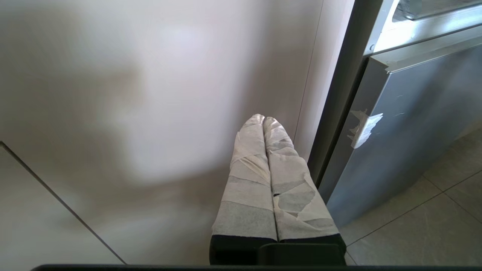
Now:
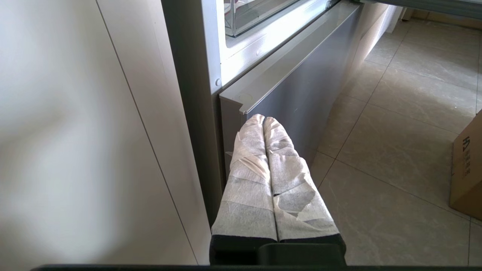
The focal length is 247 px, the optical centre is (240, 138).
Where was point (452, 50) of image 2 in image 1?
out of view
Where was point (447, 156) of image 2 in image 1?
out of view
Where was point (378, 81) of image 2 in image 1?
hidden
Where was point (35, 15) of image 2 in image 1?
out of view
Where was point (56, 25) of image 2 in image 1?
out of view
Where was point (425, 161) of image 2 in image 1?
out of view
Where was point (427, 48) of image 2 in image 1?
out of view
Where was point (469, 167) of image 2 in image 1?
out of view
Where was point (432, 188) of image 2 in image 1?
out of view
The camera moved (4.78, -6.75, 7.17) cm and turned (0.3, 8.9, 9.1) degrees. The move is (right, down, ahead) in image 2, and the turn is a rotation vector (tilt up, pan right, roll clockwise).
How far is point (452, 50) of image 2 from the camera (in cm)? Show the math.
Same point in image 1: out of view, so can't triangulate
Depth ≈ 198.7 cm
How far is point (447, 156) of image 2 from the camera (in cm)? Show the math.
Same point in image 1: out of view, so can't triangulate
Depth ≈ 125.4 cm
